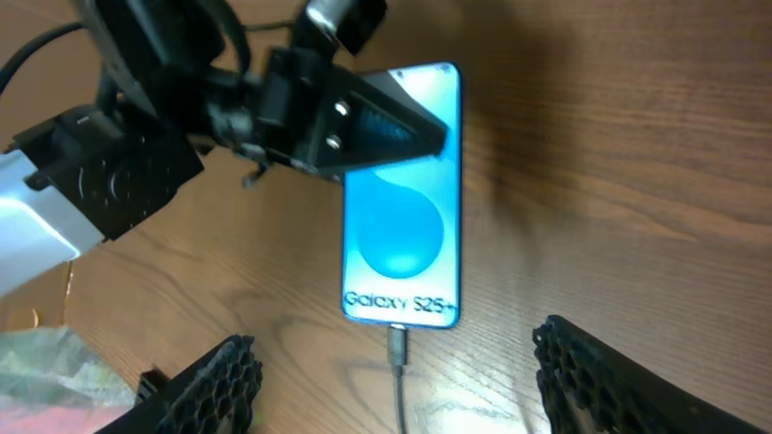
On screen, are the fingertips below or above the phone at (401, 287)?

Below.

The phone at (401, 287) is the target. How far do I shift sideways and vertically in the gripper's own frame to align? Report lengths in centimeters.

1.0 cm right; 6.4 cm down.

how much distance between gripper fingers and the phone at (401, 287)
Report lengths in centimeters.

Approximately 13.7 cm.

